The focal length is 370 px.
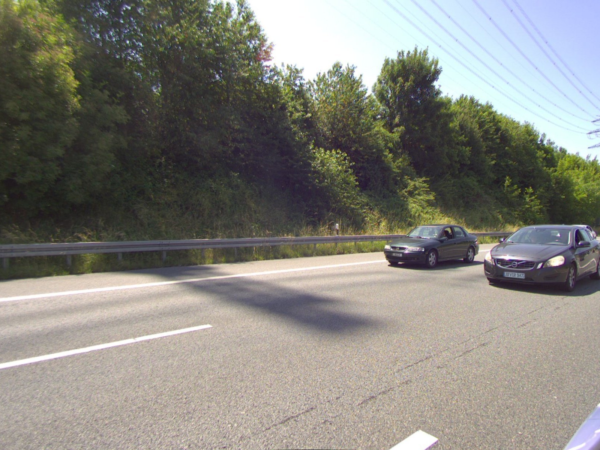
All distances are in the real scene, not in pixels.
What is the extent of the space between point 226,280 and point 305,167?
48.5 ft

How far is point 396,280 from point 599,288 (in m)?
4.41

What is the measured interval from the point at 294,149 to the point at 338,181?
3.39 m

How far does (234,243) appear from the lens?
546 inches

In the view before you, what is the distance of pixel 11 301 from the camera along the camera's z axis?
6.83m

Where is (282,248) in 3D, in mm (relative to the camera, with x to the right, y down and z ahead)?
(-707, 914, 15425)

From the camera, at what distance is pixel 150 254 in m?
12.1

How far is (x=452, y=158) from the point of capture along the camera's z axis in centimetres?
4102

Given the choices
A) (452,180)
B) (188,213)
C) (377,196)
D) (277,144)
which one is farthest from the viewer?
(452,180)

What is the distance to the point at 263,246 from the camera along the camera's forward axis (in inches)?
584

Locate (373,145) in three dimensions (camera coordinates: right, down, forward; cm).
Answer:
(583, -610, 2934)

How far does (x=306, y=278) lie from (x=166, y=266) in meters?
5.11

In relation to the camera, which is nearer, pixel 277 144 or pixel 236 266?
pixel 236 266

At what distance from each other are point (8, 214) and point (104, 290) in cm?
857

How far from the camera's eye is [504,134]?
4948 cm

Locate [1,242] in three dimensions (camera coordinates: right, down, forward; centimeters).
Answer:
(-898, 52, 1152)

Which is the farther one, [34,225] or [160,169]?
[160,169]

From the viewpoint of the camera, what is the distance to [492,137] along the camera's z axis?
160 feet

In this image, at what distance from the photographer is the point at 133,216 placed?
1603 centimetres

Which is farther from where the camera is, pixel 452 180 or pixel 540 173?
pixel 540 173

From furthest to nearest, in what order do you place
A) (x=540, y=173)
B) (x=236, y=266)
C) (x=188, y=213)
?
(x=540, y=173)
(x=188, y=213)
(x=236, y=266)

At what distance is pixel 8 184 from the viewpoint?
15097mm

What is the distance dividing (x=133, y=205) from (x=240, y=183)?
6579 mm
